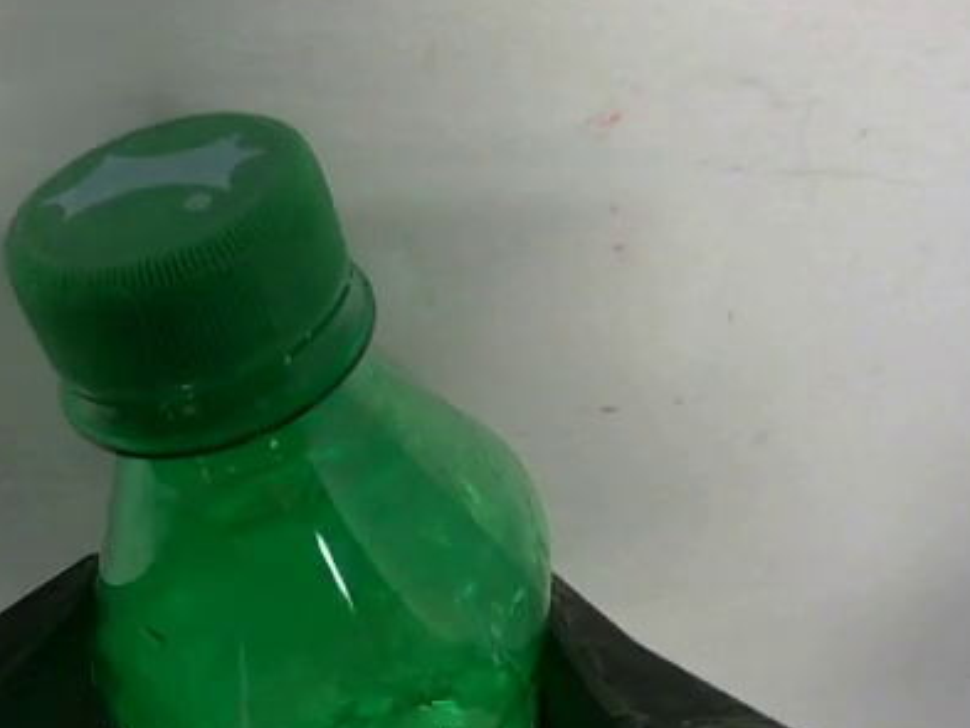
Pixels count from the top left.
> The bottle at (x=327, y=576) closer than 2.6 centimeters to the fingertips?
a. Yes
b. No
b. No
